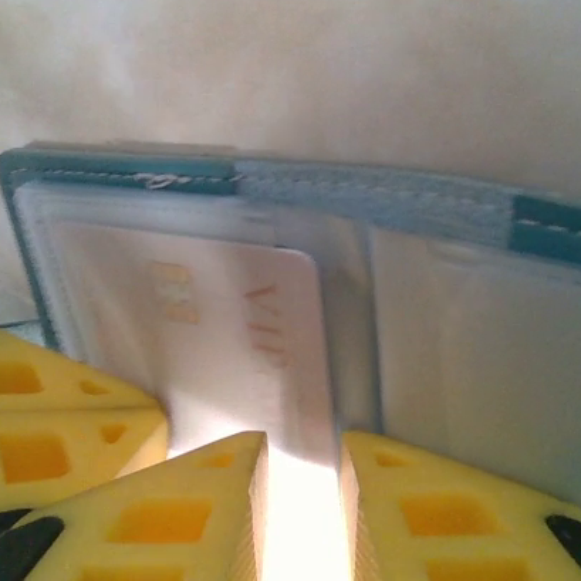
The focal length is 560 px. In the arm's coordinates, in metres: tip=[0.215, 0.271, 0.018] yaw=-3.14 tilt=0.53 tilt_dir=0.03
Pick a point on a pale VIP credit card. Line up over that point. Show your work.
Pale VIP credit card: at (253, 326)
Where the gripper would land: (309, 453)
Gap right in the picture: about -0.010 m
Gap up in the picture: about 0.022 m
Picture right, in the arm's axes = (cos(yaw), sin(yaw)) = (cos(-3.14), sin(-3.14)) = (-1.000, -0.002)
Picture up, in the arm's axes = (-sin(yaw), cos(yaw)) = (0.002, -1.000)
Move = gap right * picture right + gap up * picture up = -0.010 * (-1.000, -0.002) + 0.022 * (0.002, -1.000) = (0.010, -0.022) m
Target = tip + move = (0.215, 0.271) + (0.010, -0.022) = (0.225, 0.249) m
Distance to move = sqrt(0.010^2 + (-0.022)^2) = 0.024 m
Lined up before moving (within 0.02 m)? 0.024 >= 0.02, so no
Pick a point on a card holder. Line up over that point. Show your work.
Card holder: at (117, 169)
Where the gripper would land: (309, 453)
Gap right in the picture: about -0.040 m
Gap up in the picture: about 0.042 m
Picture right, in the arm's axes = (cos(yaw), sin(yaw)) = (cos(-3.14), sin(-3.14)) = (-1.000, -0.002)
Picture up, in the arm's axes = (-sin(yaw), cos(yaw)) = (0.002, -1.000)
Move = gap right * picture right + gap up * picture up = -0.040 * (-1.000, -0.002) + 0.042 * (0.002, -1.000) = (0.040, -0.042) m
Target = tip + move = (0.215, 0.271) + (0.040, -0.042) = (0.255, 0.229) m
Distance to move = sqrt(0.040^2 + (-0.042)^2) = 0.058 m
Lined up before moving (within 0.02 m)? 0.058 >= 0.02, so no
